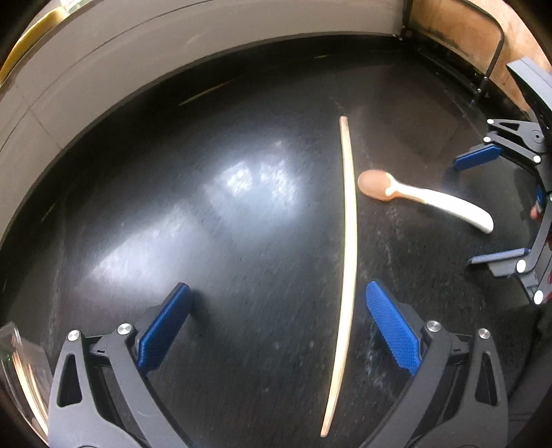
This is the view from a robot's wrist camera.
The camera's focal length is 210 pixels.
additional distance pixel x=286, y=120 beyond the spoon at x=424, y=200: 3.8 cm
additional distance the glossy black table at x=193, y=221 beyond pixel x=170, y=342: 5.1 cm
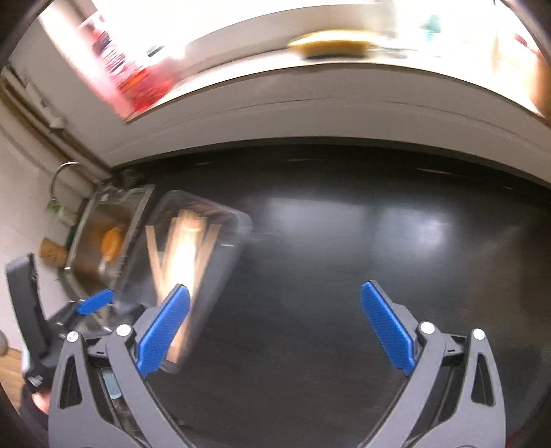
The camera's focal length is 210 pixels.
additional distance pixel x=392, y=198 beyond pixel x=398, y=259: 3.8 cm
additional distance pixel x=218, y=138 beyond pixel x=243, y=261: 6.8 cm
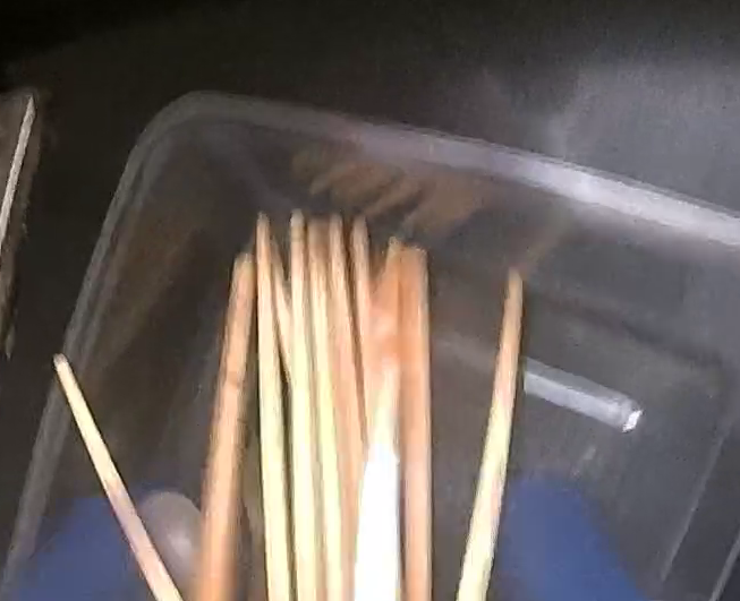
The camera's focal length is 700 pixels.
additional distance pixel x=25, y=282 beyond pixel x=738, y=160: 13.2 cm
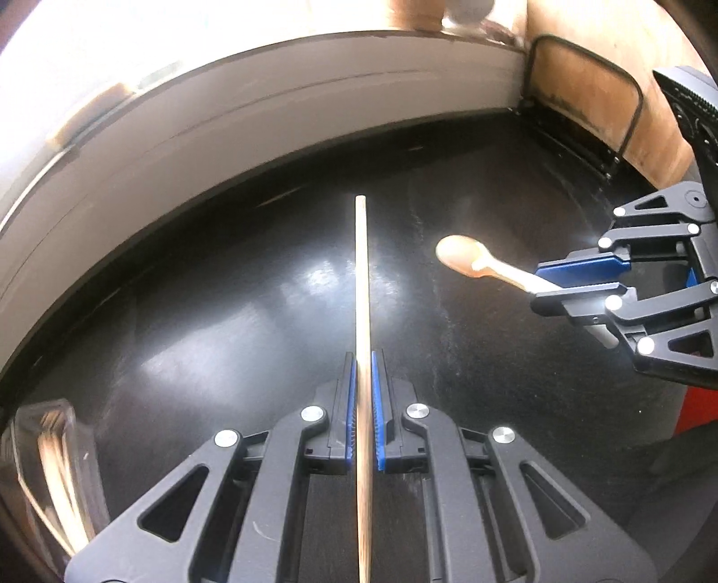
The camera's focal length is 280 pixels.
additional distance pixel x=469, y=165 beyond the glossy black tabletop at x=224, y=314: 11.1 cm
